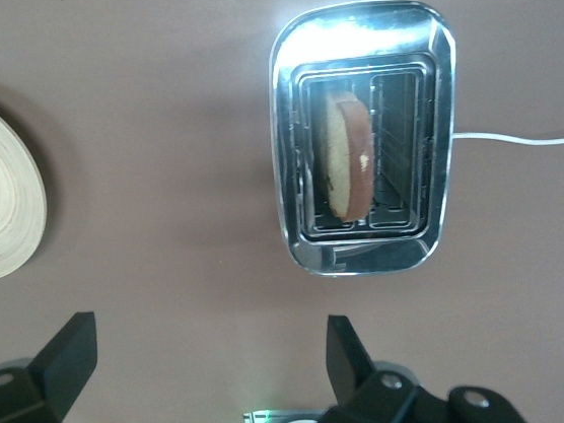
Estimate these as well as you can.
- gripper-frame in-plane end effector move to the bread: 9.2 centimetres right, then 6.3 centimetres up
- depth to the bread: 30.4 centimetres
